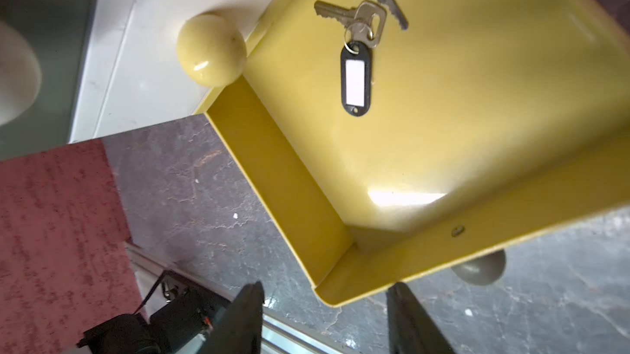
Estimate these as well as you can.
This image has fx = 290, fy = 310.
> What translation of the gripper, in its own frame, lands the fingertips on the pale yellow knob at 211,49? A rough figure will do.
left by 4 centimetres / up by 6 centimetres / forward by 6 centimetres
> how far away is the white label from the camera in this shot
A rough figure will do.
~20 centimetres
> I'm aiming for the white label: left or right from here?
right
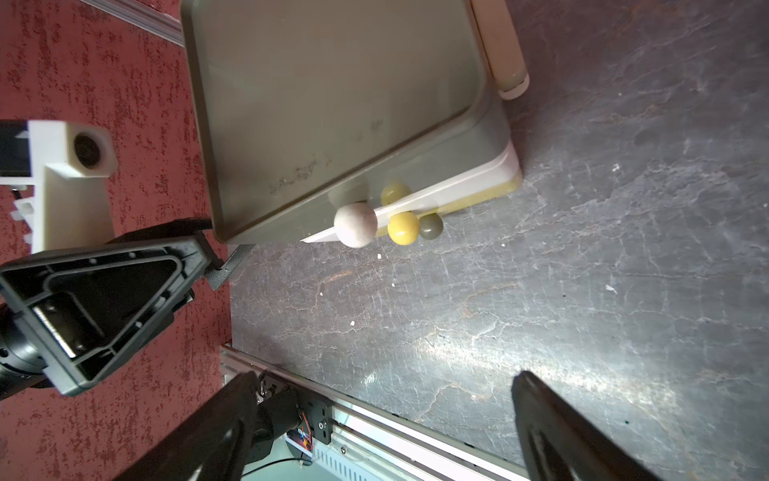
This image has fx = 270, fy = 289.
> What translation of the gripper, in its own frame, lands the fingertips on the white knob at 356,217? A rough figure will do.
left by 2 centimetres / up by 2 centimetres / forward by 9 centimetres
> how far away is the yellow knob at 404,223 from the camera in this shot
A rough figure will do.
~23 centimetres
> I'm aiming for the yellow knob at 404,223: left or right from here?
right
